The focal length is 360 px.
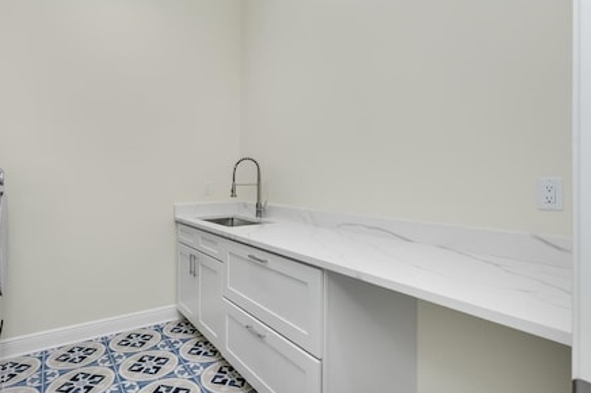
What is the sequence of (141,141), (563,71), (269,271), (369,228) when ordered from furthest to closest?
(141,141) > (369,228) > (269,271) > (563,71)

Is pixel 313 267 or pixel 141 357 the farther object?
pixel 141 357

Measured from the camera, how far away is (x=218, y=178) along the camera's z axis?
2942 mm

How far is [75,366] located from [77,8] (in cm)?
233

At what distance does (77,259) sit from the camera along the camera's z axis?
7.63ft

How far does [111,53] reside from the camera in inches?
93.0

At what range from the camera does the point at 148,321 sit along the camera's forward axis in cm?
262

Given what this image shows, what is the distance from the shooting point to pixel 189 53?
8.92 feet

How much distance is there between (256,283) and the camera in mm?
1754

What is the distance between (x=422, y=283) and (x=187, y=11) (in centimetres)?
264

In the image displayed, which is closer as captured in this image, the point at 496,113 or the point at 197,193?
the point at 496,113

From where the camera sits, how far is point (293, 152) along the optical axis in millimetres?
2509

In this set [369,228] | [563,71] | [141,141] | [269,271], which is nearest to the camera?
[563,71]

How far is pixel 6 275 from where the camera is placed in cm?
184

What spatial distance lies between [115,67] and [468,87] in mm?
2218

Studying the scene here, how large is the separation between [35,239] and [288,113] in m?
1.90

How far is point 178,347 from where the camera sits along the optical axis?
2320 mm

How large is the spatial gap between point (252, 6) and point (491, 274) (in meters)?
2.60

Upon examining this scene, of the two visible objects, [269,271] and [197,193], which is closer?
[269,271]

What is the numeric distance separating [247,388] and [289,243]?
880 millimetres

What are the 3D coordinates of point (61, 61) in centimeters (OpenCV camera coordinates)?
(-158, -91, 217)

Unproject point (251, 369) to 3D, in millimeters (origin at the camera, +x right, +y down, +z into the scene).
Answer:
(-233, 848, 1810)

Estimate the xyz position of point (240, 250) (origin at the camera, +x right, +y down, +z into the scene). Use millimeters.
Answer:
(-298, 273, 1856)
